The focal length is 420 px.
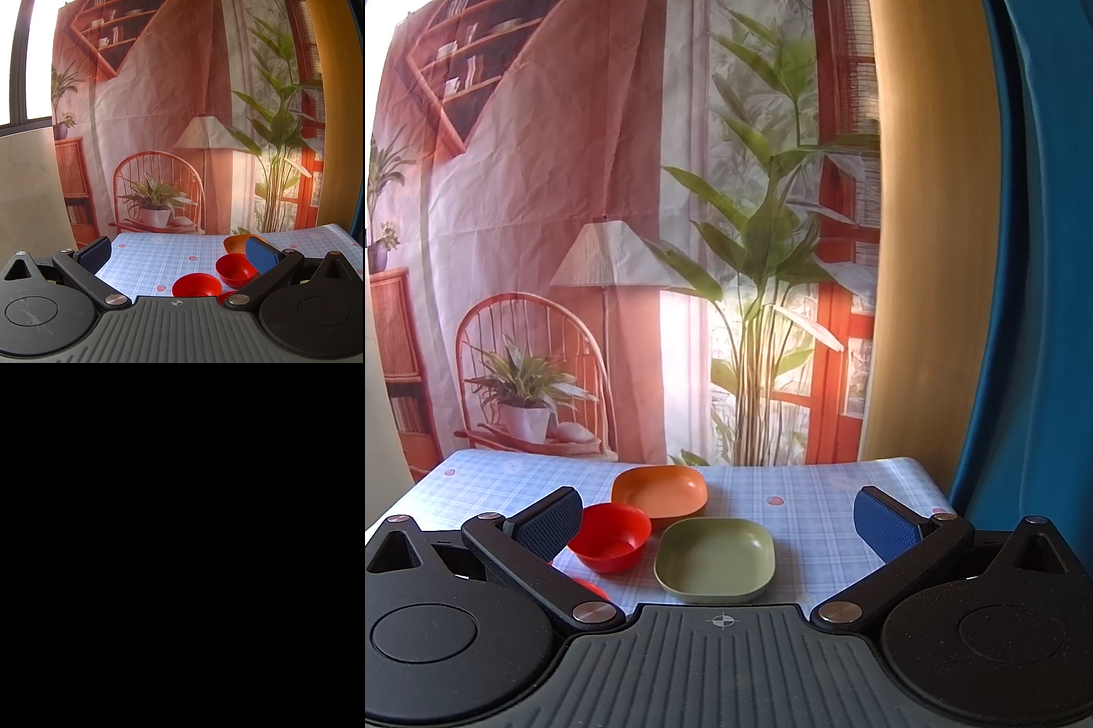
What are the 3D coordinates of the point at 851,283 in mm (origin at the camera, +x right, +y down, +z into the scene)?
(214, -144, 710)

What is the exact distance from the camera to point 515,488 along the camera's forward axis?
0.642 metres

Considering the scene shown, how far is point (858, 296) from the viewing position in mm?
713

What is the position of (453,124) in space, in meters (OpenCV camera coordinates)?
(-0.619, -0.559, 0.689)

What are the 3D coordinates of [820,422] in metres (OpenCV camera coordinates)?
(0.174, 0.111, 0.780)

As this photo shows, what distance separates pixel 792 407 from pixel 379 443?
124.6 centimetres

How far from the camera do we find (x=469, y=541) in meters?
0.073

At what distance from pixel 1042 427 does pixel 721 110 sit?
2.236 ft

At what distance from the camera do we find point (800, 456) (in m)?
0.806

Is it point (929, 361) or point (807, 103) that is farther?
point (929, 361)

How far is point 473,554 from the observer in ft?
0.245

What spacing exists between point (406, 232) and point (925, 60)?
1.212 m

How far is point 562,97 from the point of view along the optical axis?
2.155ft

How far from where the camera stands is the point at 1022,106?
0.523 metres

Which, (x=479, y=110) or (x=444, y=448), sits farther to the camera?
(x=444, y=448)

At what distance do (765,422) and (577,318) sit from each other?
418 mm

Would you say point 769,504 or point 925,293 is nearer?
point 769,504

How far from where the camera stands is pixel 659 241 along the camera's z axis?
726 mm

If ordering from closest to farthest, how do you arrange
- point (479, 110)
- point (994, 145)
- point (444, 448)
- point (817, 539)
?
point (817, 539), point (994, 145), point (479, 110), point (444, 448)

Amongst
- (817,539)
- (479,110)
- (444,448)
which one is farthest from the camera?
(444,448)

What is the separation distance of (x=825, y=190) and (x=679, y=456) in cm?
58.8

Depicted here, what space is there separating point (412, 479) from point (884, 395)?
52.94 inches

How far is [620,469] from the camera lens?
0.737m
